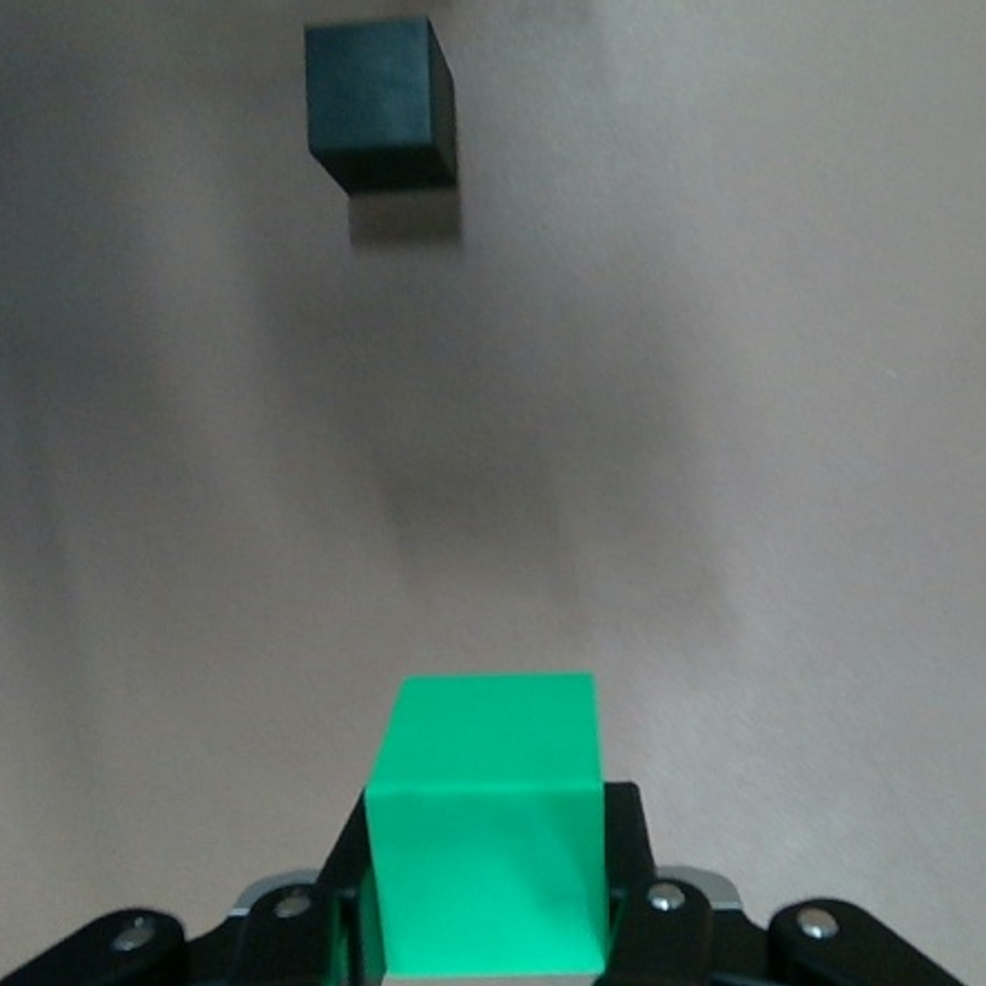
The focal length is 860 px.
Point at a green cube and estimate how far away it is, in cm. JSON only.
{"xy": [486, 798], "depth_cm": 12.0}
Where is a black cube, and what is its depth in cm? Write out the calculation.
Pixel: (382, 122)
Edges: (308, 111), (452, 101)
Apparent span = sqrt((452 - 308)**2 + (111 - 101)**2) = 144 px
Actual span ~ 4.1 cm
Depth = focal length * actual span / apparent span = 860 * 4.1 / 144 = 24.5 cm
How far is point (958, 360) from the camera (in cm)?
25.4
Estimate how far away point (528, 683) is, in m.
0.152
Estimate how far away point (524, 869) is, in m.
0.122
